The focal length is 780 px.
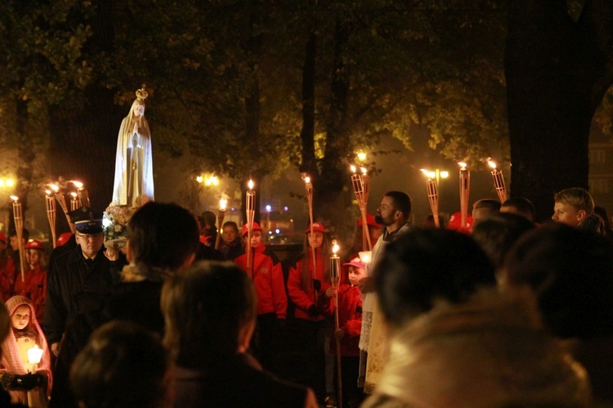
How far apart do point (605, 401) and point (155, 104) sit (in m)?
13.9

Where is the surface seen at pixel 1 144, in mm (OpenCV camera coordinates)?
(-9737, -1890, 24906)

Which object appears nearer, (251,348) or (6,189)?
(251,348)

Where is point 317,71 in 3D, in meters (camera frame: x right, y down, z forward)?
(0.35, -4.23, 24.86)

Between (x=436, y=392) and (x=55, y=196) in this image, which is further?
(x=55, y=196)

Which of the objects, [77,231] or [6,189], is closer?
[77,231]

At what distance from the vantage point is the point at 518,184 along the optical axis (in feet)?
34.5

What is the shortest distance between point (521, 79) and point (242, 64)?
268 inches

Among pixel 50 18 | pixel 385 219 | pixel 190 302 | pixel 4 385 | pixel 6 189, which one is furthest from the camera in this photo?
pixel 6 189

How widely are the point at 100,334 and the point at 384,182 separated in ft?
194

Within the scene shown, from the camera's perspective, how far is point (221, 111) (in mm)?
17156

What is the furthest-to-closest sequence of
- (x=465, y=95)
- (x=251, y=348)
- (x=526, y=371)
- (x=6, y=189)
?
(x=6, y=189) > (x=465, y=95) > (x=251, y=348) > (x=526, y=371)

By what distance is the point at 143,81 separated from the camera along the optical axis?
13250 mm

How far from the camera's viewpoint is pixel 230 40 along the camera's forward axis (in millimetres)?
20094

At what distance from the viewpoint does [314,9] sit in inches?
699

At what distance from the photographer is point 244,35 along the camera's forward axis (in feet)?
66.6

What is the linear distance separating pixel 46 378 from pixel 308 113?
14.5 meters

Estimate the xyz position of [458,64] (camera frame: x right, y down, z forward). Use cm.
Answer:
(444, -408, 2275)

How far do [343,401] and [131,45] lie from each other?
765 centimetres

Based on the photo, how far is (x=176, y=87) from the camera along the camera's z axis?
14.2 meters

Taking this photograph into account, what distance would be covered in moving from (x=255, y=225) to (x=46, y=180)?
962cm

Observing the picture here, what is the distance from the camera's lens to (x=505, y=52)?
10797 millimetres

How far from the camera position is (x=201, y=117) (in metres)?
17.2
